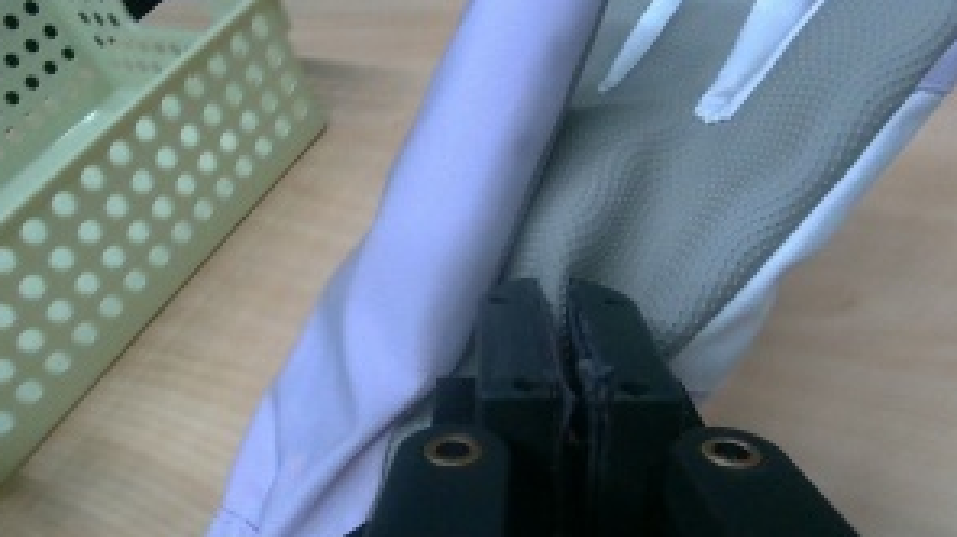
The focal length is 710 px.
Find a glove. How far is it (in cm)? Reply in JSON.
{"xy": [661, 179], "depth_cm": 12.3}
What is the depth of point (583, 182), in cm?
11.8
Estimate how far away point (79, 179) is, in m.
0.27
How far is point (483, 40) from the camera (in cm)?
10.0
